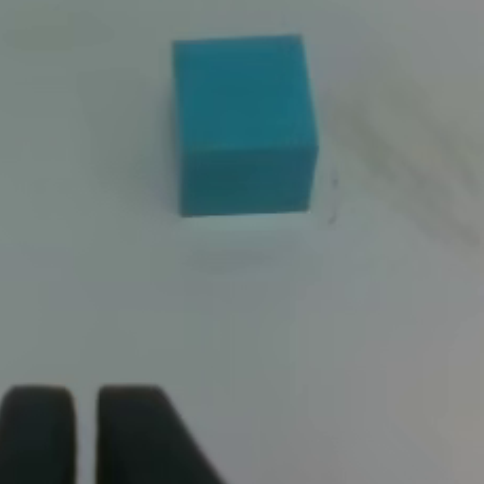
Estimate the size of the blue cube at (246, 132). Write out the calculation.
True span ≈ 5.2 cm
Opposite edges: (242, 38), (251, 213)
Span in pixels = √((251 - 242)² + (213 - 38)²) = 175 px
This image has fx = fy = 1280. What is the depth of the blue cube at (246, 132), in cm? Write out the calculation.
Depth = focal length · true span / span in pixels = 1280 · 5.2 / 175 = 38.0 cm
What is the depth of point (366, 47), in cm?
42.4
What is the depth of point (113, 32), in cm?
43.5
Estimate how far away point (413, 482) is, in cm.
33.6
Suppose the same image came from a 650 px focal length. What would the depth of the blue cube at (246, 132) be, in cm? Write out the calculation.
Depth = focal length · true span / span in pixels = 650 · 5.2 / 175 = 19.3 cm
